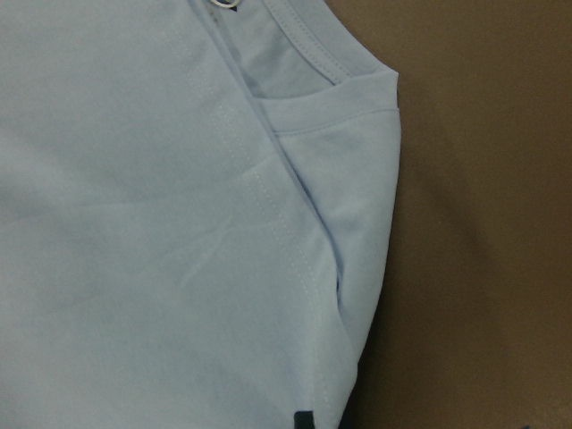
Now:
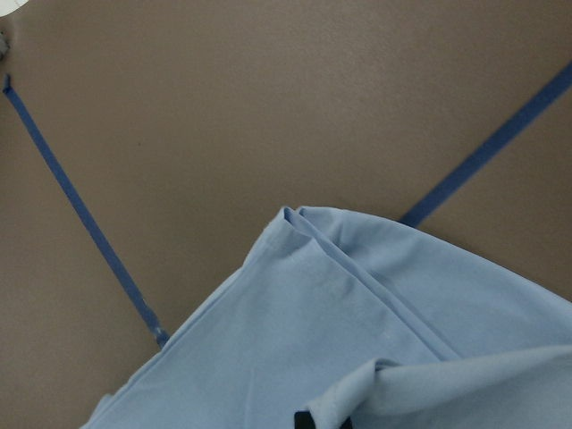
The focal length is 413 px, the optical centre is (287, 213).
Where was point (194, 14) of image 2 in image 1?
out of view
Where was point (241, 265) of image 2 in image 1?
out of view
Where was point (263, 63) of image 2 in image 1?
out of view
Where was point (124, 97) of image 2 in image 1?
out of view
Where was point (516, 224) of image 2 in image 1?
out of view
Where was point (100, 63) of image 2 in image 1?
out of view
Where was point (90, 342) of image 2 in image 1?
out of view
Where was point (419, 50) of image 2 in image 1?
out of view
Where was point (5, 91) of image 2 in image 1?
out of view
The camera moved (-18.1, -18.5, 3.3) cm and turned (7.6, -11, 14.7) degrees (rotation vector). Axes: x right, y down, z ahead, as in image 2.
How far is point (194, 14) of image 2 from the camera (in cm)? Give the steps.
In image 1: out of view, so can't triangulate
Estimated depth ≈ 33.3 cm
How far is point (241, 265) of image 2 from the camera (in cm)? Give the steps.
In image 1: out of view, so can't triangulate
Estimated depth ≈ 28.2 cm
